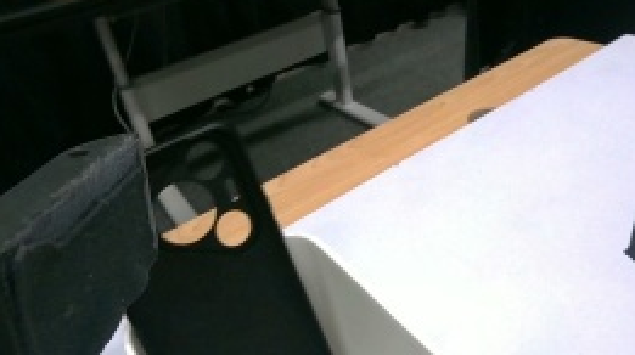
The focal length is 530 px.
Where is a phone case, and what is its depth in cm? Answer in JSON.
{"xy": [227, 331], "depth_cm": 25.1}
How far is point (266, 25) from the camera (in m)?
2.100
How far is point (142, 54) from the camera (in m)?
1.835
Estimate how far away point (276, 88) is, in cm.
229.2
